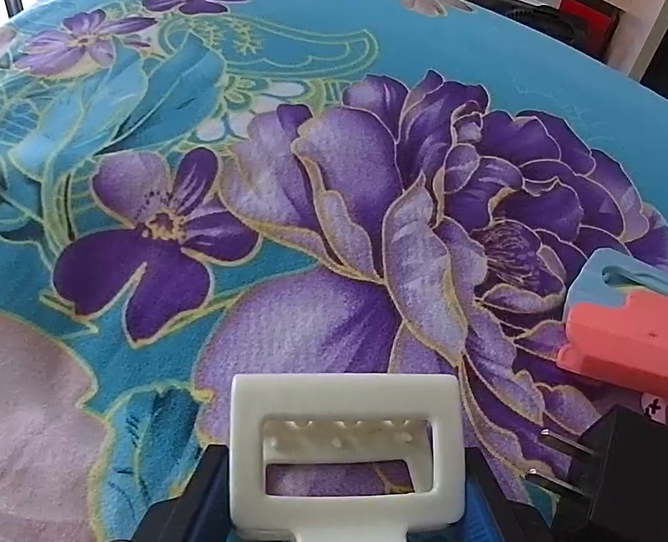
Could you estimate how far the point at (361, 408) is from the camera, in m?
0.11 meters.

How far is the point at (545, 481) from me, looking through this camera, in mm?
Maybe 117 millimeters.

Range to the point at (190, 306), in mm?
The depth is 146 millimeters.

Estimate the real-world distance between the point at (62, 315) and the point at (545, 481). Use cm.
approx 15 centimeters

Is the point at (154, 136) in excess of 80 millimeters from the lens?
yes

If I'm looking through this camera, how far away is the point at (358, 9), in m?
The point at (358, 9) sits about 0.27 meters away.

